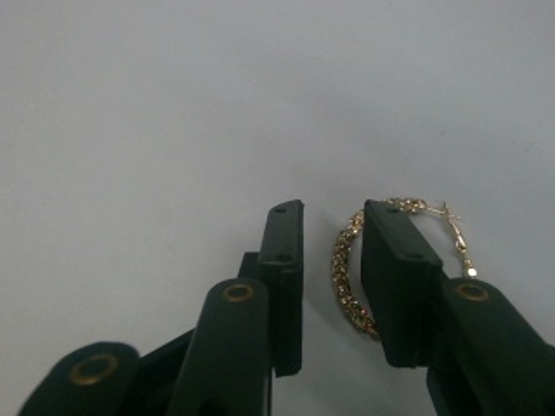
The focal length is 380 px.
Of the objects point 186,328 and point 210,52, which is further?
point 210,52

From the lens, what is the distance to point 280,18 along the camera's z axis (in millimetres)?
144

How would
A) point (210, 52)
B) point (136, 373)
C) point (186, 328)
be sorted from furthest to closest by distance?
point (210, 52) → point (186, 328) → point (136, 373)

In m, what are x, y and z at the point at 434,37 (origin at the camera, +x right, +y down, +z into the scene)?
(0.059, -0.064, 0.138)

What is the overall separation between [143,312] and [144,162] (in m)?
0.050

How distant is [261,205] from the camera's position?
0.406 ft

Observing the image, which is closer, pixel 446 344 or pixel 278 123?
pixel 446 344

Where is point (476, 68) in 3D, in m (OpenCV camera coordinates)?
(0.072, -0.051, 0.133)

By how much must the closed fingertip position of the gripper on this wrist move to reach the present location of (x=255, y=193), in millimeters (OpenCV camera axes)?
(-21, -11, 13)

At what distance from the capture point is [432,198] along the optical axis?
0.394 feet

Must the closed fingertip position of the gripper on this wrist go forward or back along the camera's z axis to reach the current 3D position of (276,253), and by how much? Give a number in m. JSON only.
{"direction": "back", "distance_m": 0.039}

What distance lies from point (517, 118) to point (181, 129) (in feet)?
0.384

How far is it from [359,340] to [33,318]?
0.328 feet

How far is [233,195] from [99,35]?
0.086 m

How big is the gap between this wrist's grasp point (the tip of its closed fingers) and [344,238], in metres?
0.010

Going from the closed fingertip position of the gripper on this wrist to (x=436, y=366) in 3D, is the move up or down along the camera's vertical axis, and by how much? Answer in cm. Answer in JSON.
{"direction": "down", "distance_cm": 2.3}

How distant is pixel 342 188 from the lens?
0.123 meters

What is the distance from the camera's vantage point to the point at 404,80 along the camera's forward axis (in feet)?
0.437

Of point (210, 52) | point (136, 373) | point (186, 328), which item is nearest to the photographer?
point (136, 373)

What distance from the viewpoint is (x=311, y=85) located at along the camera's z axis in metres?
0.135

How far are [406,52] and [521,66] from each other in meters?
0.041

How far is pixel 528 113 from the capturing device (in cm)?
12.6

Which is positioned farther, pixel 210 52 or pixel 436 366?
pixel 210 52

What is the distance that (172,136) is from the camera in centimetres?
13.3

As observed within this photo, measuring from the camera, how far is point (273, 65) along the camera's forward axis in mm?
139

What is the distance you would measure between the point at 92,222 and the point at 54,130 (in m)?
0.039

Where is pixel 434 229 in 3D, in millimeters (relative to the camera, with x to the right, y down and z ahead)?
(50, 7, 117)
